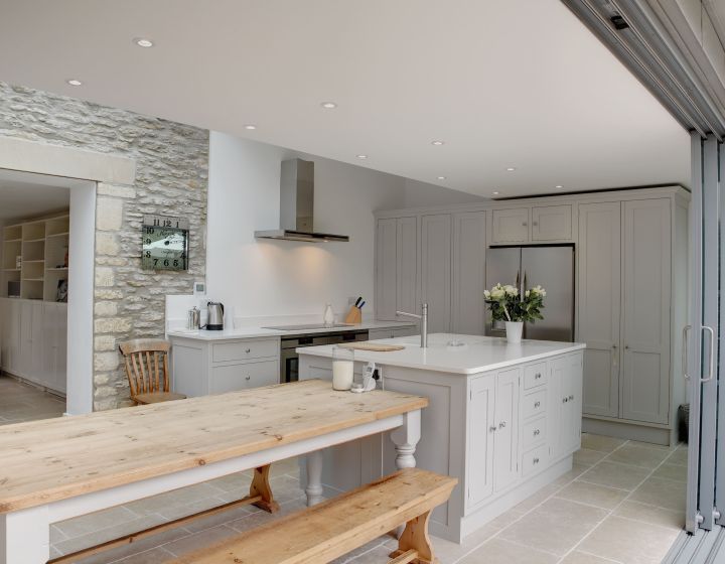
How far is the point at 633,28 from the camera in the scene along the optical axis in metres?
1.79

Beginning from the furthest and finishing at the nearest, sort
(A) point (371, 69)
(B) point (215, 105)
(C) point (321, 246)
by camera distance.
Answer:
(C) point (321, 246) > (B) point (215, 105) > (A) point (371, 69)

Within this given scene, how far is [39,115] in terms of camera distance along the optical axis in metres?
4.41

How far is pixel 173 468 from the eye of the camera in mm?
1808

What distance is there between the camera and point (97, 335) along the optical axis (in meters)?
4.79

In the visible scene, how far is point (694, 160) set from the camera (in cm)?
319

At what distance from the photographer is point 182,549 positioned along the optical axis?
2.88 metres

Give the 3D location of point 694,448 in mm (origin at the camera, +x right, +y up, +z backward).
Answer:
(1854, -931, -3170)

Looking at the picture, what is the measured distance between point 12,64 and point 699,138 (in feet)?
11.4

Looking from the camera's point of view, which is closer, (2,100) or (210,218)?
(2,100)

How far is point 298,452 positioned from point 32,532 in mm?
999

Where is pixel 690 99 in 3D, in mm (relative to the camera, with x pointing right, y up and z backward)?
(1482, 826, -2564)

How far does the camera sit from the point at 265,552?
197cm

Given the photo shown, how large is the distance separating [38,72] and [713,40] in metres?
3.05

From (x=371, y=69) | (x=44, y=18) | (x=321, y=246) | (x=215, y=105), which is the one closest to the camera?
(x=44, y=18)

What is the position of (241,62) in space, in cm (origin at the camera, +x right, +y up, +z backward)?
(-53, 96, -248)

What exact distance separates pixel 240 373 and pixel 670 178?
407 cm

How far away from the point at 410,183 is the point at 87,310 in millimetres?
4557

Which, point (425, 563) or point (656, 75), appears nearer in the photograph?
point (656, 75)

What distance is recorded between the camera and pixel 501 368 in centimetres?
334

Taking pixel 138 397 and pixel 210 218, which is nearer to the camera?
pixel 138 397

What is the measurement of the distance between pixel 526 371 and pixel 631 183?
2.50 metres

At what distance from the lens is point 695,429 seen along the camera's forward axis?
315 cm
